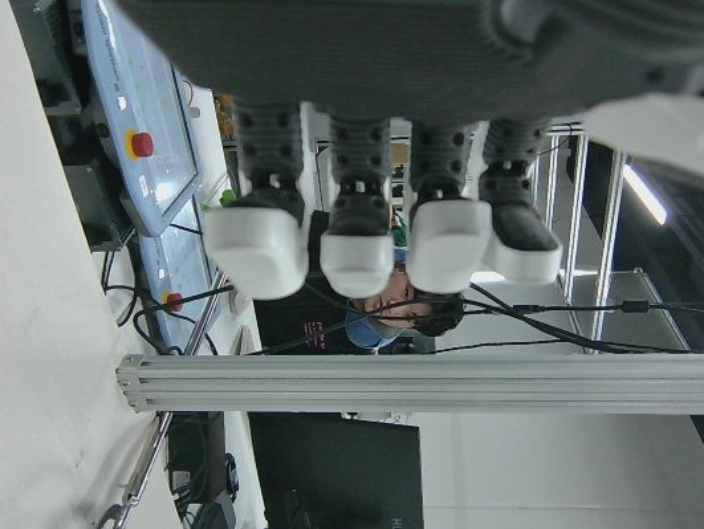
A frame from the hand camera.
> the camera and the spot at pixel (353, 5) less than 90 millimetres apart? Return a boolean.
True
> Which of the spot at pixel (88, 361) and the spot at pixel (304, 247) is the camera farther from?
spot at pixel (88, 361)
> Need depth of the spot at pixel (279, 484) from the camera. (Unit: millimeters) Roughly is fine. Just the number.
1190
